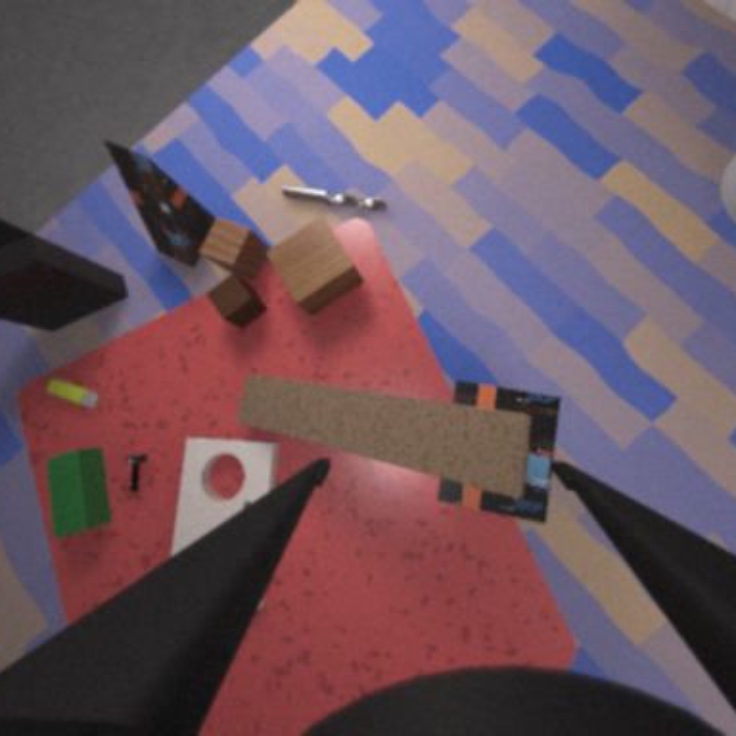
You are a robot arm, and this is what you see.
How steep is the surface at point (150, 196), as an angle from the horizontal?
58°
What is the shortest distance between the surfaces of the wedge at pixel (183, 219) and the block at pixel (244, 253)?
2.9 centimeters
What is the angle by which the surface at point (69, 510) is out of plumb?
90°
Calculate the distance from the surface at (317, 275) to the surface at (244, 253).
7.1 centimeters
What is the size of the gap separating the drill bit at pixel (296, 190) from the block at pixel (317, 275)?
3.0 centimeters
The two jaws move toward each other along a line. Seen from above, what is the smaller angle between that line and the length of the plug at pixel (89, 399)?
17°
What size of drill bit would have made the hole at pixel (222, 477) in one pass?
3.8 centimeters
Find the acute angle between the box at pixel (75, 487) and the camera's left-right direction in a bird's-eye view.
74°
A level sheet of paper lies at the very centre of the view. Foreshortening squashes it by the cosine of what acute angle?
16°
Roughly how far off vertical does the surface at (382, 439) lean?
66°
